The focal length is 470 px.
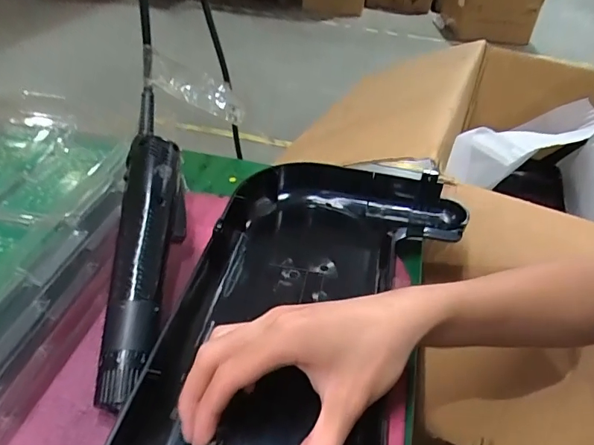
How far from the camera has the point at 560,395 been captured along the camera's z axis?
447 millimetres

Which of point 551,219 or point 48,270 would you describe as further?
point 551,219

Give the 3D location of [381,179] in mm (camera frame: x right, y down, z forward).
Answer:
(82, -41, 450)

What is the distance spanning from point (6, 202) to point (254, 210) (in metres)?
0.189

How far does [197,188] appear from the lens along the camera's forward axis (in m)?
0.502

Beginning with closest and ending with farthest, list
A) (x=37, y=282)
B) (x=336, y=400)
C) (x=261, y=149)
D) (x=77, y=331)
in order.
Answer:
(x=336, y=400) < (x=37, y=282) < (x=77, y=331) < (x=261, y=149)

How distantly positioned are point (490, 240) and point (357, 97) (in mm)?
395

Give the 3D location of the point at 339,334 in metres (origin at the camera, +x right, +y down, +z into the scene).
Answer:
(0.024, 0.064, 0.268)

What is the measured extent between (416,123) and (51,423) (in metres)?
0.708

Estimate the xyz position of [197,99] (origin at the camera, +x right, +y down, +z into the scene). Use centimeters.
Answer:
(-8.2, -10.3, 39.8)

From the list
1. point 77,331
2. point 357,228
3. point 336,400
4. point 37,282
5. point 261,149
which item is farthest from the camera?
point 261,149

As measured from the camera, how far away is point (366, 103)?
2.576 ft

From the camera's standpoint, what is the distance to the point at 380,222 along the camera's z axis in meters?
0.443

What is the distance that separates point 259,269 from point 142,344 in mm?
163

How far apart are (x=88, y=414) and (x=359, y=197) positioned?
0.285m

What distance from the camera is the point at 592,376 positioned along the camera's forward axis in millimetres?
434

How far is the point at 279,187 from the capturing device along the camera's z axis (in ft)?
1.465

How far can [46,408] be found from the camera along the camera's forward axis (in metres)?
0.304

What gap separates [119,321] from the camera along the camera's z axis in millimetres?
305

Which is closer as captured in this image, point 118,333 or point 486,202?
point 118,333

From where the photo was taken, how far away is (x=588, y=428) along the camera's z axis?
436 millimetres

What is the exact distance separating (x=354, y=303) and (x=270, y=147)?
181.8 centimetres

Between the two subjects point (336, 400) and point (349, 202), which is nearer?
point (336, 400)
